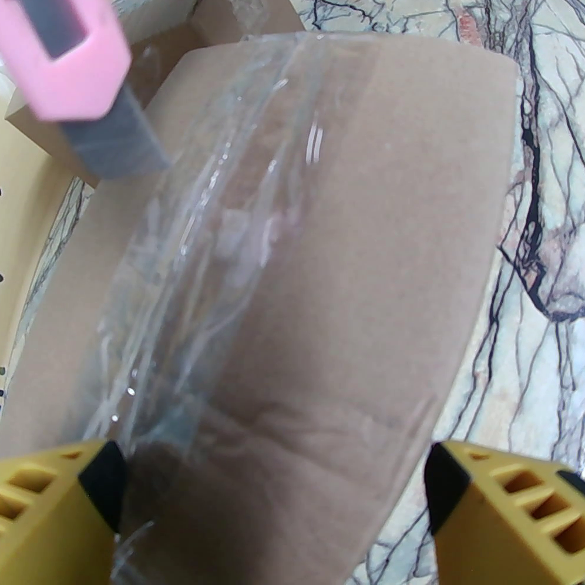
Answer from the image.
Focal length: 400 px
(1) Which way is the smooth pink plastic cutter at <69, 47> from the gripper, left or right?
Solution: Left.
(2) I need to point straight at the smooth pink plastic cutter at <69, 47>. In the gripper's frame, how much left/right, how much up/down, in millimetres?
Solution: 35mm left, 95mm up.
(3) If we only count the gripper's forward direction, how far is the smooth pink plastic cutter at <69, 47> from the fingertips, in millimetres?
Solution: 13mm.
